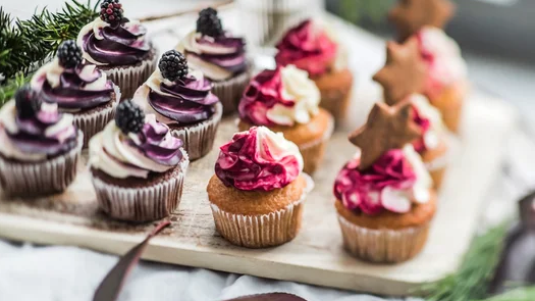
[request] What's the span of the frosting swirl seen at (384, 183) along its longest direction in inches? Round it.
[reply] 3 inches end to end.
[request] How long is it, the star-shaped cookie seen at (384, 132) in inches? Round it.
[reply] I'd guess 2 inches.
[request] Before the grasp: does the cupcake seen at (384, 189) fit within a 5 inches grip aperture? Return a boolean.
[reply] True
